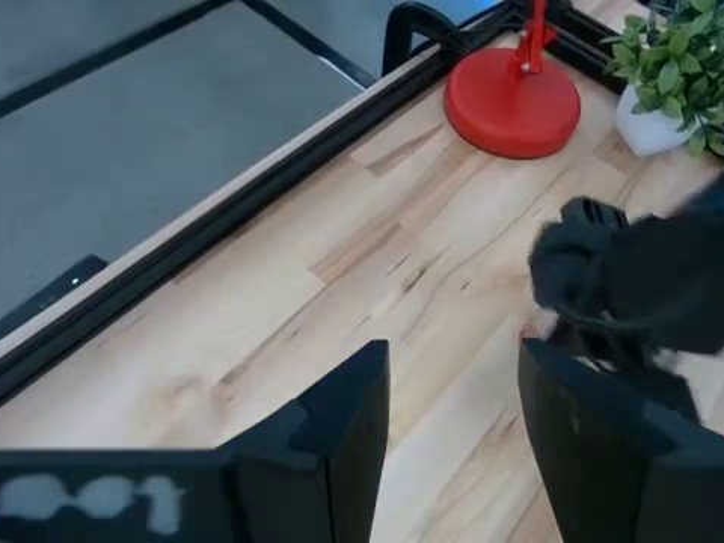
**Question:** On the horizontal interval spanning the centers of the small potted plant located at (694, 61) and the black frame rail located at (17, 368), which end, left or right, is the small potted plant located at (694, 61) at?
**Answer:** right

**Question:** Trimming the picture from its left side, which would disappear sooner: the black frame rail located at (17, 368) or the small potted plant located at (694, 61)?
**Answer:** the black frame rail

